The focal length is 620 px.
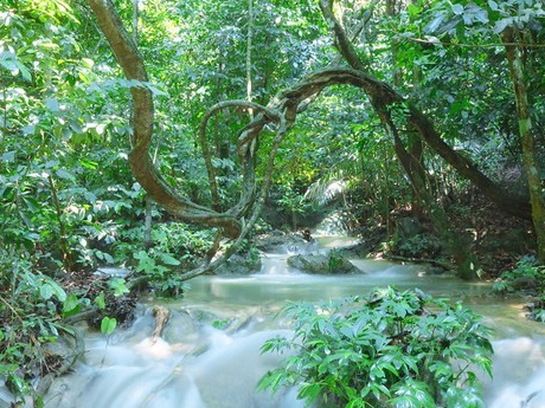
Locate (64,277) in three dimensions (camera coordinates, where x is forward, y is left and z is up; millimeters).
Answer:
(7468, 2500, -886)

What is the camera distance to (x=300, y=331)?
4785 millimetres

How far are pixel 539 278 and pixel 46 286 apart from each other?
5.55m

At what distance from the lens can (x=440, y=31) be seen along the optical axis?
3842 mm

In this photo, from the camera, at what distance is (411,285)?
9139 millimetres

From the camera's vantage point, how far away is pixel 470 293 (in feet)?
26.2

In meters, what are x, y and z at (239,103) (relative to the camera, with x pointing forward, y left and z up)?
(6.11, 0.32, 0.97)

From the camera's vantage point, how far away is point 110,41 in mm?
5033

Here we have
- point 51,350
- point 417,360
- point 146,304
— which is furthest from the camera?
point 146,304

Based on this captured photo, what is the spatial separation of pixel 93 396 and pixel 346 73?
497 cm

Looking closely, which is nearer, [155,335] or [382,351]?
[382,351]

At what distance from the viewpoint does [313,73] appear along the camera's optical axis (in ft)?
24.9

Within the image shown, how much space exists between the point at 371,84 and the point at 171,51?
5798 millimetres

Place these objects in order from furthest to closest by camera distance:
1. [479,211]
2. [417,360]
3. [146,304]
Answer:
[479,211], [146,304], [417,360]

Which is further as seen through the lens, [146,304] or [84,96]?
[146,304]

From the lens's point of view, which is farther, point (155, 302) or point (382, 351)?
point (155, 302)

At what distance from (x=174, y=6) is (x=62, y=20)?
21.8 ft

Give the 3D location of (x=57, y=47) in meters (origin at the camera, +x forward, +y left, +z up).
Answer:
(5.70, 1.93, 1.40)

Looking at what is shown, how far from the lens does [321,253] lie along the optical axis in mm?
12275

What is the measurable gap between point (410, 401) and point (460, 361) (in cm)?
98

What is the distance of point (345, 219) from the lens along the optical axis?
15772 mm

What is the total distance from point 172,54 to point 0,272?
8.51 m

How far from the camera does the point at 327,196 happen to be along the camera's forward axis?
15921 millimetres
